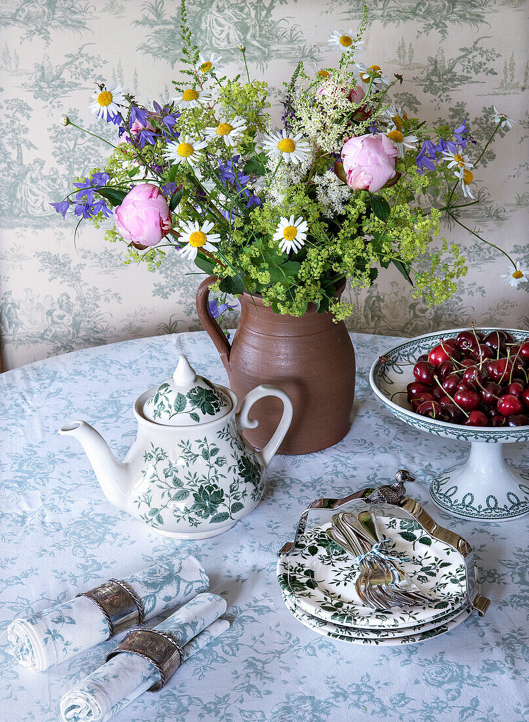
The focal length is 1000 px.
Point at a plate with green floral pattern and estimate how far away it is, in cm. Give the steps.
Location: (381, 634)
Edges: (289, 611), (463, 621)
Apparent size = √((463 - 289)² + (621 - 611)²) = 174 px
Actual size ≈ 15.9 cm
Depth = focal length × actual size / apparent size = 1000 × 15.9 / 174 = 91.4 cm
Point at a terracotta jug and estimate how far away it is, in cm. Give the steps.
Location: (289, 368)
Edges: (210, 276), (343, 436)
Apparent size = √((343 - 210)² + (436 - 276)²) = 208 px
Actual size ≈ 25.0 cm
Depth = focal length × actual size / apparent size = 1000 × 25.0 / 208 = 120.2 cm
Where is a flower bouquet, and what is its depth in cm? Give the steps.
Location: (283, 184)
Edges: (78, 180), (474, 202)
Apparent size = √((474 - 78)² + (202 - 180)²) = 397 px
Actual size ≈ 43.0 cm
Depth = focal length × actual size / apparent size = 1000 × 43.0 / 397 = 108.3 cm
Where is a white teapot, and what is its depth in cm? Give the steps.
Location: (187, 455)
Edges: (100, 482), (288, 427)
Apparent size = √((288 - 100)² + (482 - 427)²) = 196 px
Actual size ≈ 20.4 cm
Depth = focal length × actual size / apparent size = 1000 × 20.4 / 196 = 104.1 cm
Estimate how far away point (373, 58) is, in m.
1.607
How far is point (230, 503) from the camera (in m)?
1.053
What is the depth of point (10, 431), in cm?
129.4
